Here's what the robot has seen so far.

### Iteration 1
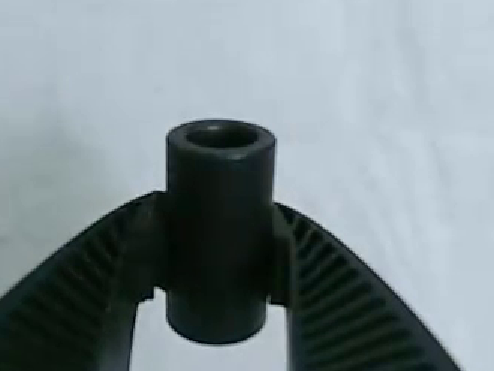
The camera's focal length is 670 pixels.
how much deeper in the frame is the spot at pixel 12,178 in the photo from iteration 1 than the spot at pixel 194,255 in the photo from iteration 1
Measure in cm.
roughly 8.2 cm

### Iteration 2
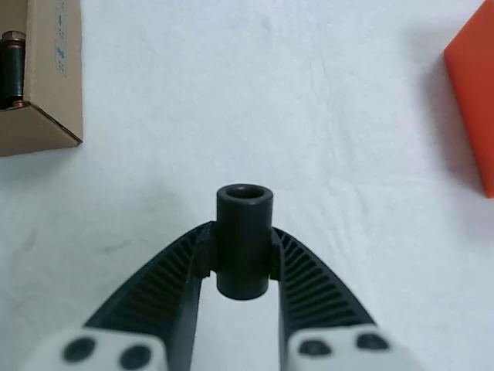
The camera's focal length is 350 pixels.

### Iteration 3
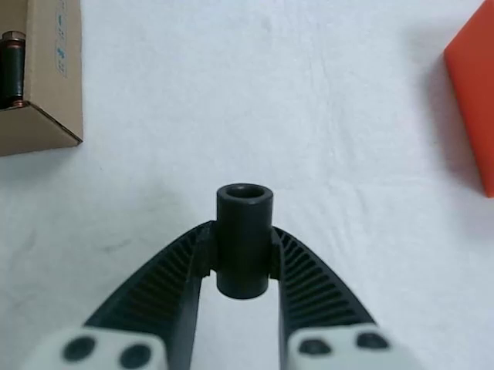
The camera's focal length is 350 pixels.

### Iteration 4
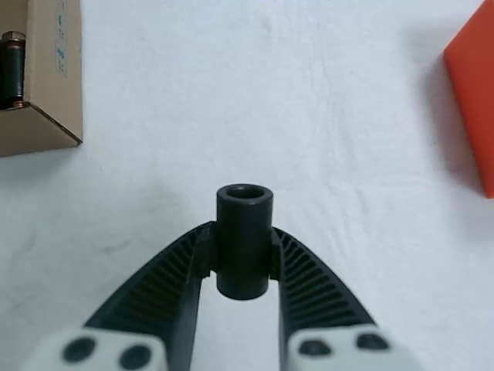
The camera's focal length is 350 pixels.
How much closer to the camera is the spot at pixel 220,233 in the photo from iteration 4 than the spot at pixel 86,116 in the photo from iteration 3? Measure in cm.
9.0 cm
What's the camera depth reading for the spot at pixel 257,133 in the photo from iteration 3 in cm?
roughly 21.3 cm

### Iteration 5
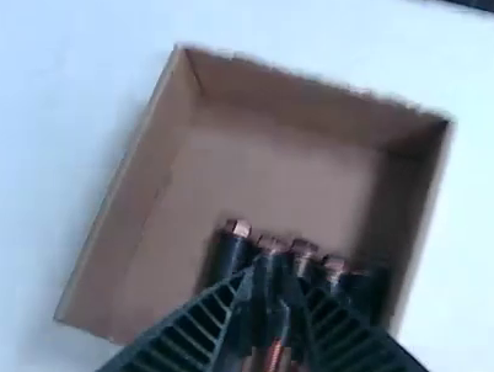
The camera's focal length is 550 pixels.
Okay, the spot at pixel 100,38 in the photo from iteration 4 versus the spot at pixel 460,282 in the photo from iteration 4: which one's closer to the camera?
the spot at pixel 460,282 in the photo from iteration 4
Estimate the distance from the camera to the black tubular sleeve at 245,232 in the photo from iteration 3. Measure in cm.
roughly 12.4 cm
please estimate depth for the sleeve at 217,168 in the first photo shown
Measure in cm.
roughly 12.0 cm
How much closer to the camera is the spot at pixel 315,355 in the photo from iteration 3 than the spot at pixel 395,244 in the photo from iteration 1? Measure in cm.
13.2 cm
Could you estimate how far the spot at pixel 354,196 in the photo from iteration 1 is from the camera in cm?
roughly 20.7 cm
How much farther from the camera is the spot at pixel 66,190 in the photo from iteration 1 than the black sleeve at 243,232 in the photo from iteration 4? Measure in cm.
8.5 cm
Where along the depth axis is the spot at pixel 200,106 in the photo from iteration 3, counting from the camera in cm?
roughly 21.8 cm
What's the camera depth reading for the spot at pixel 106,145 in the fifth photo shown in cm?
roughly 33.9 cm
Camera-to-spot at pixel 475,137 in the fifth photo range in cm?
roughly 31.1 cm
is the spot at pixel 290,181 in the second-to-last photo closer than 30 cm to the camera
yep
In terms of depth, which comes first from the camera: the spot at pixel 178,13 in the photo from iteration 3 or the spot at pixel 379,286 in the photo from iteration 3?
the spot at pixel 379,286 in the photo from iteration 3
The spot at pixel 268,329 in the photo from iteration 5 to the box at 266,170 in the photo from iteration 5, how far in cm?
roughly 19.9 cm
